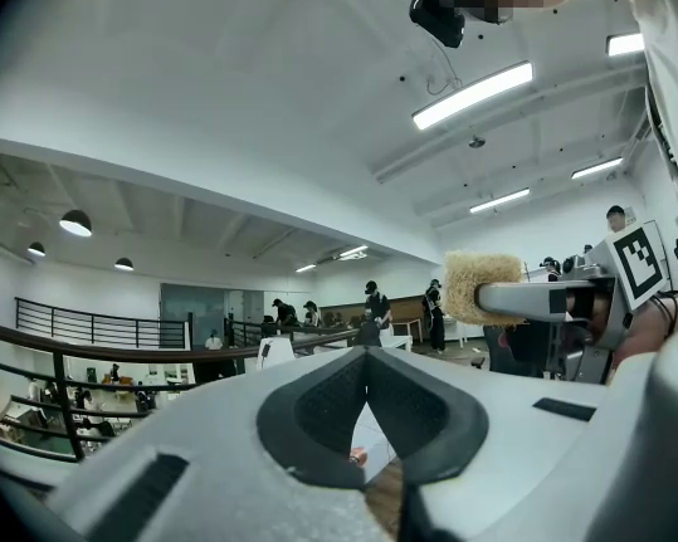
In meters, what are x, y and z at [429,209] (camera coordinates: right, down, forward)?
(2.132, -1.456, 4.032)

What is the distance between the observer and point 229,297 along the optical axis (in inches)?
246.40

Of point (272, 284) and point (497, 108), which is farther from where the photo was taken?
point (272, 284)

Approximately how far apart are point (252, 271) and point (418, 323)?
594.0 centimetres

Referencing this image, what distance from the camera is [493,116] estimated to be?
1.58 meters

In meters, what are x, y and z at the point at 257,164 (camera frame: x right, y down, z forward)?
(-0.810, -1.006, 1.620)

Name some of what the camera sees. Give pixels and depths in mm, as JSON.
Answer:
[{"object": "scrubber", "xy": [463, 277], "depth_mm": 157}]

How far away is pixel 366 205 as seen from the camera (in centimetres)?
278.0

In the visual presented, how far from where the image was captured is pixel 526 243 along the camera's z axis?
10.952 feet

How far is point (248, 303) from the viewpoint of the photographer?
6503 millimetres

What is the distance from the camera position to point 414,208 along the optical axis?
13.683 ft

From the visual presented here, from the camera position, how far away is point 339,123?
2.23 metres

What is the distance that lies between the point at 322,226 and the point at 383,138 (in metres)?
1.76

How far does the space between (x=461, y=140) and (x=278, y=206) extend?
2.62 metres

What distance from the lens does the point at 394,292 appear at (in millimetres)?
5673

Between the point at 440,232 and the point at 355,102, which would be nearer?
the point at 355,102

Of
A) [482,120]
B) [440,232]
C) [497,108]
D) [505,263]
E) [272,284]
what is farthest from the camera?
[272,284]

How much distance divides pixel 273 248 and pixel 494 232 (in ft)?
21.89
